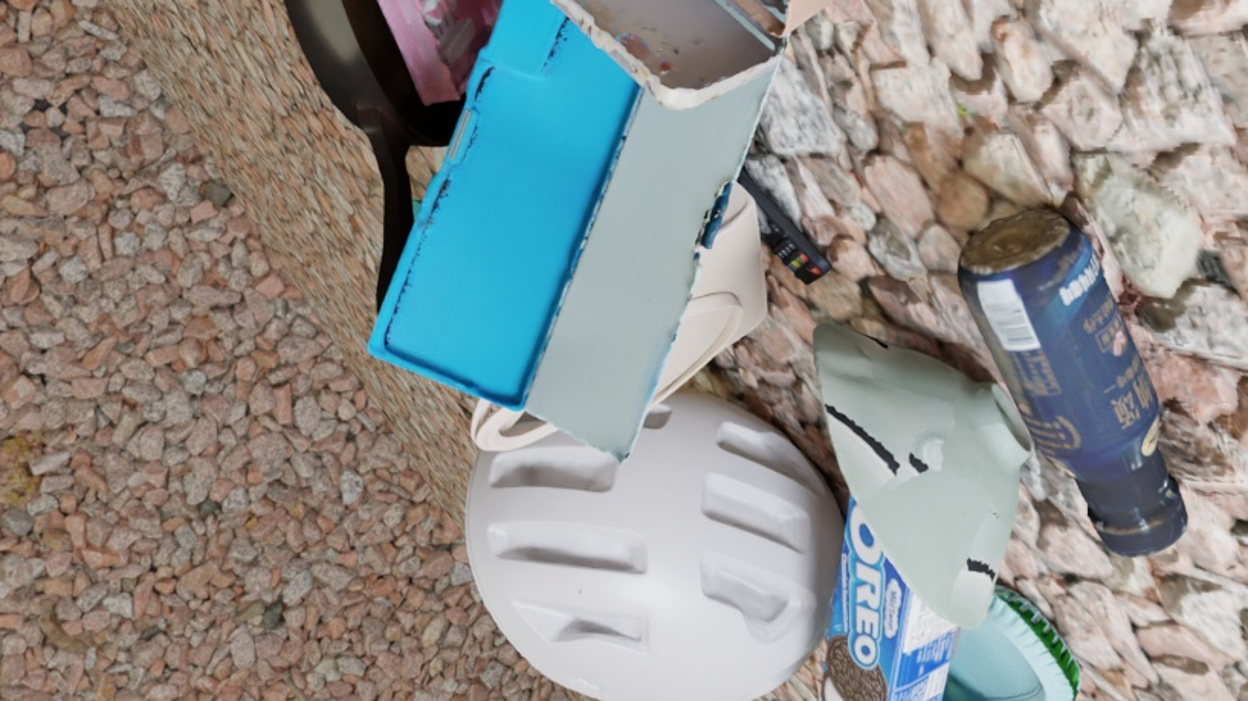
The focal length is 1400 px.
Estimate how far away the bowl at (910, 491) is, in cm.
71.3
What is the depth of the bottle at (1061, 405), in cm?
60.3
